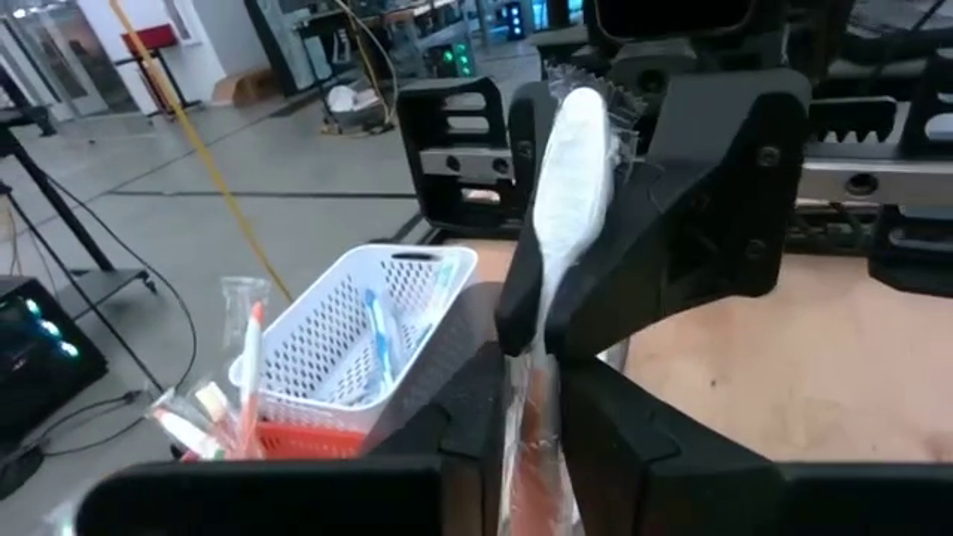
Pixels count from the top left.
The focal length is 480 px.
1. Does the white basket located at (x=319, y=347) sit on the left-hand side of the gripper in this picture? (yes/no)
Yes.
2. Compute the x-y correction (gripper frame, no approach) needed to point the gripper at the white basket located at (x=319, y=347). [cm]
left 16.0 / down 16.2
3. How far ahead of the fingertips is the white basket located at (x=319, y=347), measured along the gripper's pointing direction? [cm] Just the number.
29.8
